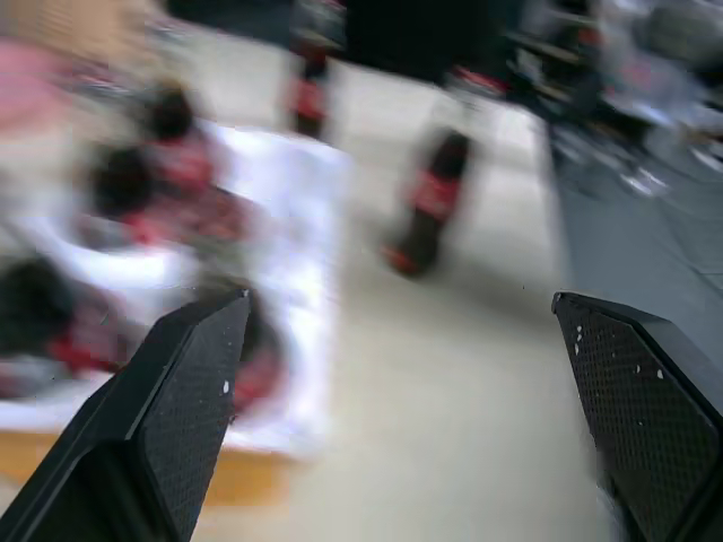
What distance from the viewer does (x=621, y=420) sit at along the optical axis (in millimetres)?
76

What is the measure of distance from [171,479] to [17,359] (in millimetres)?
156

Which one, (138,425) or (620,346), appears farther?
(620,346)

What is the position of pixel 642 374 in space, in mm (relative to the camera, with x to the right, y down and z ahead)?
(45, 16, 71)

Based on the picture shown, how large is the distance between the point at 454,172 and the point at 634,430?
278mm

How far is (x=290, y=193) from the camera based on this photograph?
1.020 ft

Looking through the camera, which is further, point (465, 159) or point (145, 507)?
point (465, 159)

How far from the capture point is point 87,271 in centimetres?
23.0

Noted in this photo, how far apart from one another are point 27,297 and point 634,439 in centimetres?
21.2

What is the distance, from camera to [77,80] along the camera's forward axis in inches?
7.84

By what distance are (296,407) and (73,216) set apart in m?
0.160

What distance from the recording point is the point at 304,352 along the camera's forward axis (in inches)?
8.46

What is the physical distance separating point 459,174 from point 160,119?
210 millimetres

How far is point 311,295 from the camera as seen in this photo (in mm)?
238

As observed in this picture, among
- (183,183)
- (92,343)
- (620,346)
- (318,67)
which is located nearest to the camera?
(620,346)

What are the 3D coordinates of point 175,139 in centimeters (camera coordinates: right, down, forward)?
(-12.3, -8.9, 29.5)

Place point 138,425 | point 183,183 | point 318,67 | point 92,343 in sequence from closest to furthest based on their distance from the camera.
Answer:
point 138,425, point 92,343, point 183,183, point 318,67

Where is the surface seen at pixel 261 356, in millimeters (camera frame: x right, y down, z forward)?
(-45, 38, 200)

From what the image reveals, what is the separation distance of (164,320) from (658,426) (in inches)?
3.18

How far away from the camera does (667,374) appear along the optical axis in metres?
0.065

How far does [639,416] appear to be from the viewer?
71 millimetres

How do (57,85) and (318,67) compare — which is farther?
(318,67)

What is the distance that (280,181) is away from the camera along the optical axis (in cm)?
32.4
